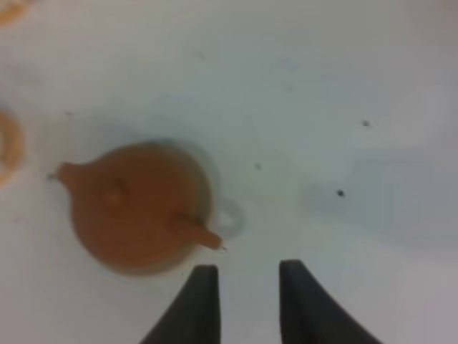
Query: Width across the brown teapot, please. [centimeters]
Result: 9.3
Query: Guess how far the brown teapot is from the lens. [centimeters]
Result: 29.2
